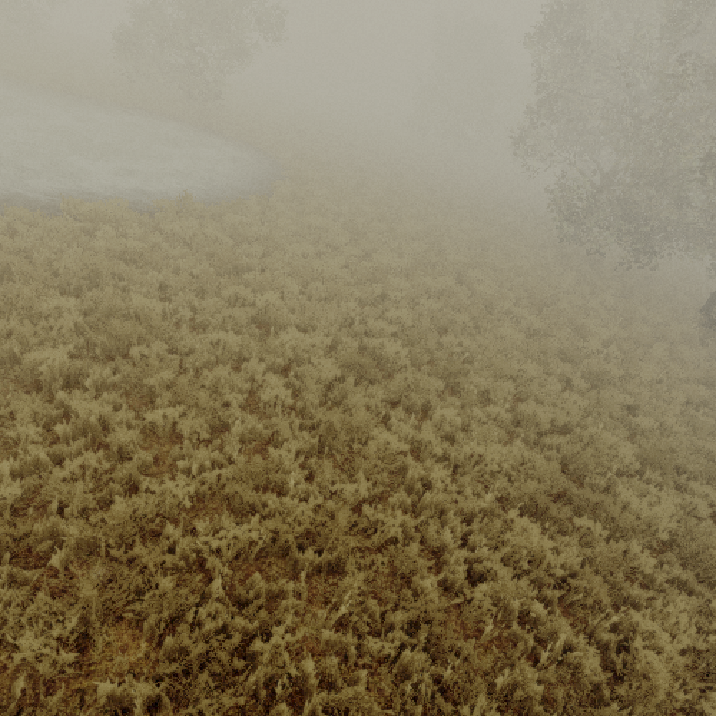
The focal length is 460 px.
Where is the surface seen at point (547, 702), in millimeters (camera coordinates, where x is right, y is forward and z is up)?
(2012, 4869, -3641)

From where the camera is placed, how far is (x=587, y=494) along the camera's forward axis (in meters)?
6.93

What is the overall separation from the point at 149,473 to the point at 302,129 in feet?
103

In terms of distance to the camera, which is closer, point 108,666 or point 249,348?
point 108,666

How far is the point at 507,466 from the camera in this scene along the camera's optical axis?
296 inches

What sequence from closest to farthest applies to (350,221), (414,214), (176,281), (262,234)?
(176,281) → (262,234) → (350,221) → (414,214)

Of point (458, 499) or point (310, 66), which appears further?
point (310, 66)

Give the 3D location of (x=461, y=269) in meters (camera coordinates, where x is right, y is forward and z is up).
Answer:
(3.53, 15.42, 3.00)

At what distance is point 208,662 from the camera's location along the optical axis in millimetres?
4324

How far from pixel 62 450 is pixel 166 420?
1210mm

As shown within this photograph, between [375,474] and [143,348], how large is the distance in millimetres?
4185

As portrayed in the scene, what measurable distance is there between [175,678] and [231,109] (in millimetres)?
33220

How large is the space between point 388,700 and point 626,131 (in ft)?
81.2

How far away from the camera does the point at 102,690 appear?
12.3ft

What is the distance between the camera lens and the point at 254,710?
13.5 ft

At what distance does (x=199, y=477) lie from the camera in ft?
18.7

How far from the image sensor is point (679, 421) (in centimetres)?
1089

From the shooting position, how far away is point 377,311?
34.6 ft

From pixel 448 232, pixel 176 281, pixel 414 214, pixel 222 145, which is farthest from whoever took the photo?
pixel 222 145

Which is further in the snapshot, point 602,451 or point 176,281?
point 176,281

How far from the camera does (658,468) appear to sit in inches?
349
